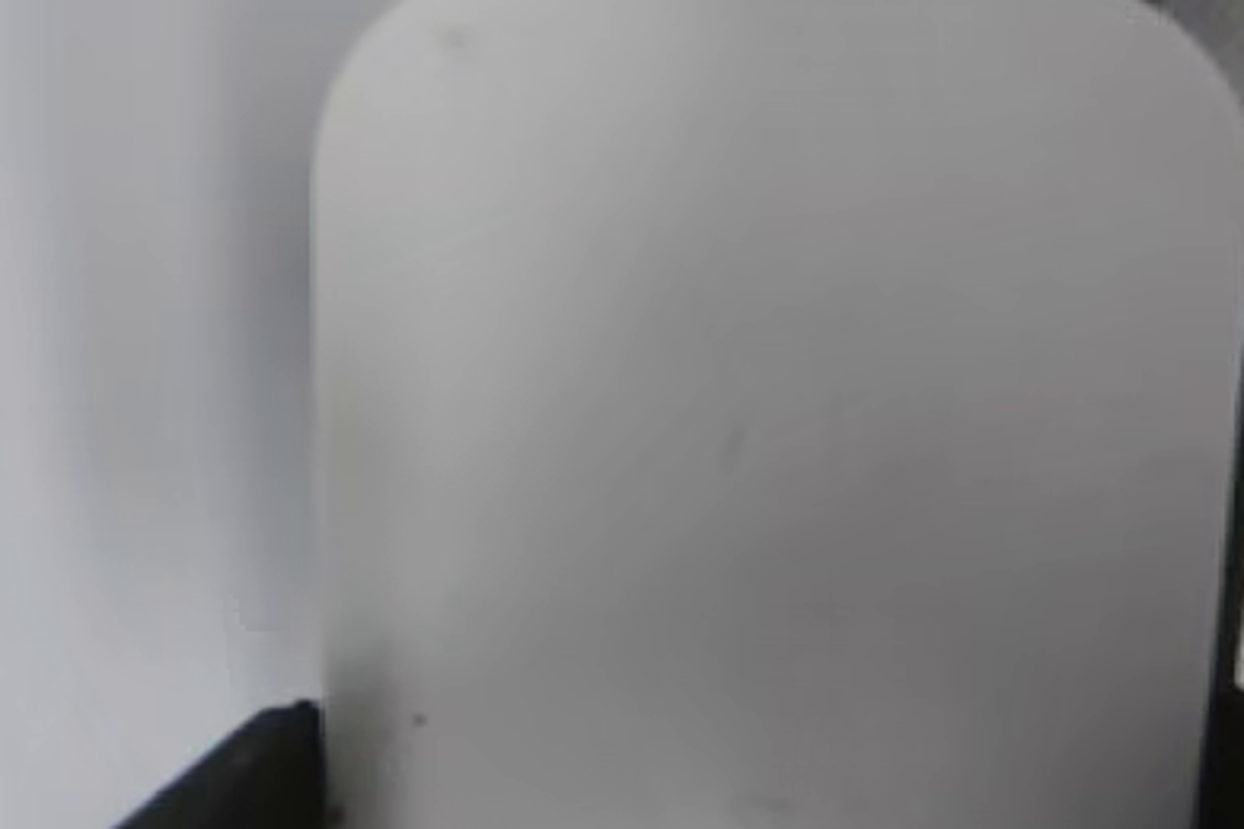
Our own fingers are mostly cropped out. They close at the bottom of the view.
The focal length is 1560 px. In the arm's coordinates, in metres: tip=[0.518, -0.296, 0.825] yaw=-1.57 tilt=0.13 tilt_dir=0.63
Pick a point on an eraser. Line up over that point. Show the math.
Eraser: at (773, 403)
Where the gripper would land: (760, 803)
Gap right in the picture ≈ 0.001 m
Gap up in the picture ≈ 0.034 m
Picture right, in the arm's axes = (cos(yaw), sin(yaw)) = (cos(-1.57), sin(-1.57)) = (0.001, -1.000)
Picture up, in the arm's axes = (-sin(yaw), cos(yaw)) = (1.000, 0.001)
Move = gap right * picture right + gap up * picture up = 0.001 * (0.001, -1.000) + 0.034 * (1.000, 0.001) = (0.034, -0.001) m
New position = tip + move = (0.518, -0.296) + (0.034, -0.001) = (0.552, -0.297) m
Length of the move = sqrt(0.034^2 + (-0.001)^2) = 0.034 m
Lined up already (within 0.02 m)? 0.034 >= 0.02, so no
